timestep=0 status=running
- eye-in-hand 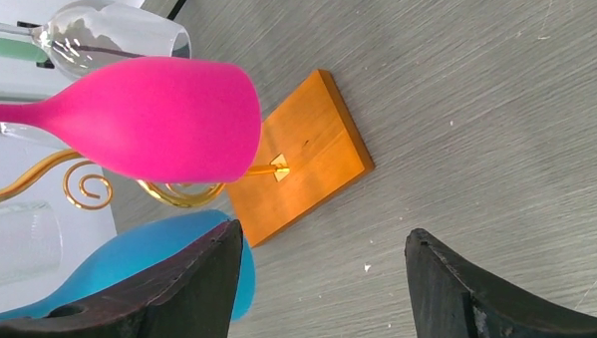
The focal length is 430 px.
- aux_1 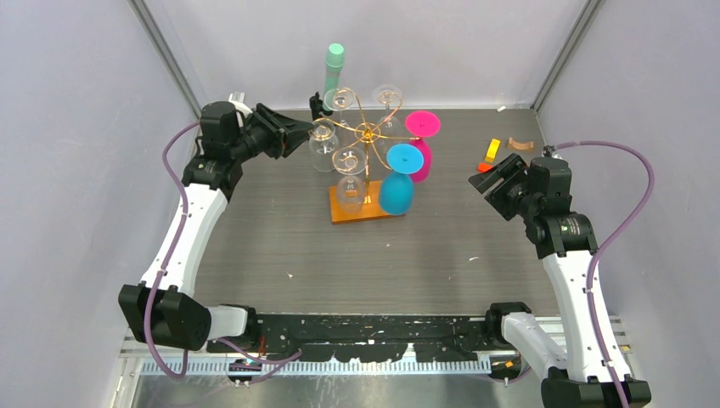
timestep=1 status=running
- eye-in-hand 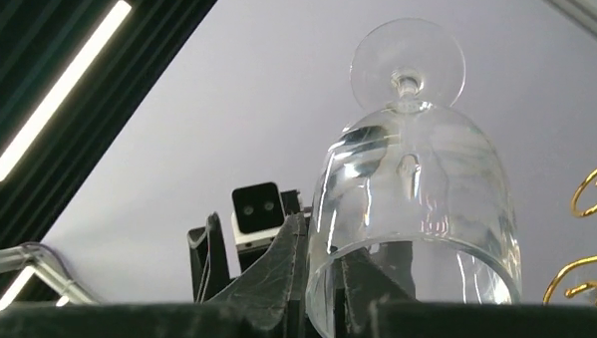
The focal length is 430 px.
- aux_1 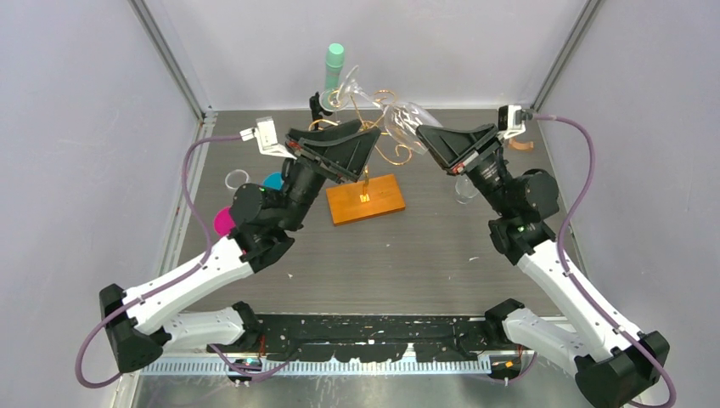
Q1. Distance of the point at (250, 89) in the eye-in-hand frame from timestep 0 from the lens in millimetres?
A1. 287 millimetres.

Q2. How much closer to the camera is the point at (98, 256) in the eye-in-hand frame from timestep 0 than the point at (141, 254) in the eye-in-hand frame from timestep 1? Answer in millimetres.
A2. 605 millimetres.

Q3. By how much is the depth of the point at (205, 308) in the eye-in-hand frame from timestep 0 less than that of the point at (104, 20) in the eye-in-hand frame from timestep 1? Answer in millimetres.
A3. 2050 millimetres.

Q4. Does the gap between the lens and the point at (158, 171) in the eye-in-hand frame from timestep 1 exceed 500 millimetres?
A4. Yes.

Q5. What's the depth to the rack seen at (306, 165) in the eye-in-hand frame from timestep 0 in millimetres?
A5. 471 millimetres.

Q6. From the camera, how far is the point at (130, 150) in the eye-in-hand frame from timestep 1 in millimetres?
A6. 879 millimetres.

